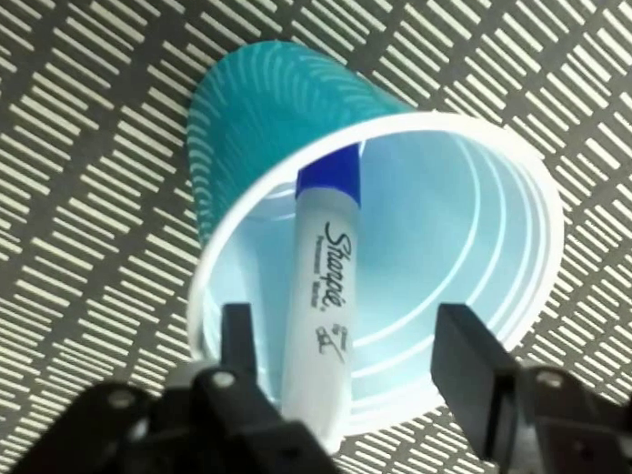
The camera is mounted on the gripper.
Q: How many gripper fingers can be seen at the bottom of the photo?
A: Two gripper fingers
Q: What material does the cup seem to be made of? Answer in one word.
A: Plastic
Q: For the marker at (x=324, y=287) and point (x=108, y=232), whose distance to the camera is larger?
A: Point (x=108, y=232).
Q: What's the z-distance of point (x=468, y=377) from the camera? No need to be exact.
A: 15 cm.
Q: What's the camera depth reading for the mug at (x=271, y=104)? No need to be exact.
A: 19 cm.
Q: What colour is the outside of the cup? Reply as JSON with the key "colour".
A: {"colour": "teal"}
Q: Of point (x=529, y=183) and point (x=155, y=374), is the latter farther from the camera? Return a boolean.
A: True
